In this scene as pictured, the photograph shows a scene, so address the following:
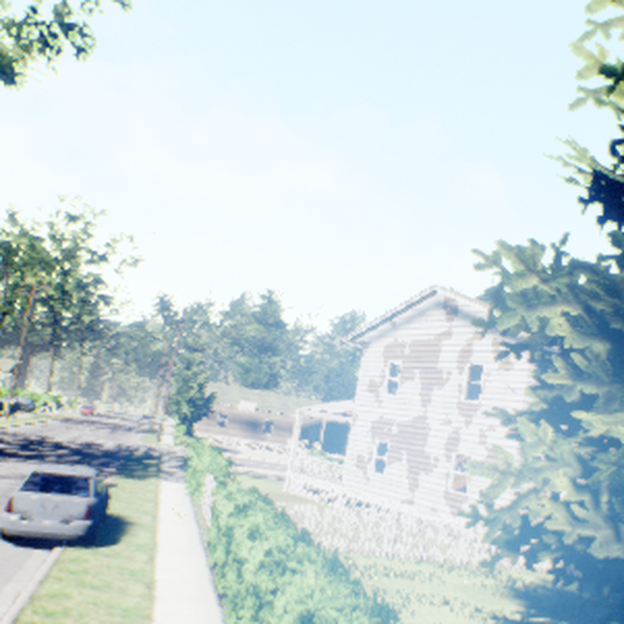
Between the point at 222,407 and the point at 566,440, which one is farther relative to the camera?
the point at 222,407

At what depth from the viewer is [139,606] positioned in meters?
11.2

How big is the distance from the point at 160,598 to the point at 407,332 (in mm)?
19152

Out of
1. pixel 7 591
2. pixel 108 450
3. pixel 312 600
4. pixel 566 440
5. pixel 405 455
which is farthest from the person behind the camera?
pixel 108 450

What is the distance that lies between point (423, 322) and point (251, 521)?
18.3m

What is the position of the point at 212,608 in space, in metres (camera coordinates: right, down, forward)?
(-1.71, 5.32, 11.61)

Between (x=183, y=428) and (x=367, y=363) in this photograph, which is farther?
(x=183, y=428)

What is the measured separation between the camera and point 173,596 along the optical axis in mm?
12092

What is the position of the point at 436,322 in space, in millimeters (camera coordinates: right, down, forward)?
(5400, 576, 27709)

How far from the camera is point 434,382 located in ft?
88.2

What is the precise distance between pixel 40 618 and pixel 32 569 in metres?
3.44

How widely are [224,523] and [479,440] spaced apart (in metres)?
13.4

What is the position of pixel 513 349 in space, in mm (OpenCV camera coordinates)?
(3974, 782, 12558)

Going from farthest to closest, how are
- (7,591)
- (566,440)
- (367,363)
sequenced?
(367,363), (7,591), (566,440)

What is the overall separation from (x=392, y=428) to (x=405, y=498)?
321 cm

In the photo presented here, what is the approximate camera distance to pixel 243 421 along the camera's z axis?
72934 mm

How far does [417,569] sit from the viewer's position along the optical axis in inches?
719

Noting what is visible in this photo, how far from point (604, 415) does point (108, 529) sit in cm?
1311

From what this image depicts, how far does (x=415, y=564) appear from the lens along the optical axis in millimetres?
18873

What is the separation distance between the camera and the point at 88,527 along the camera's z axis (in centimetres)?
1487

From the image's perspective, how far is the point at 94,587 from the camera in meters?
12.0

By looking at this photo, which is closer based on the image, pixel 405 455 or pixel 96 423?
pixel 405 455

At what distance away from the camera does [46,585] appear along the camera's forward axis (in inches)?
462
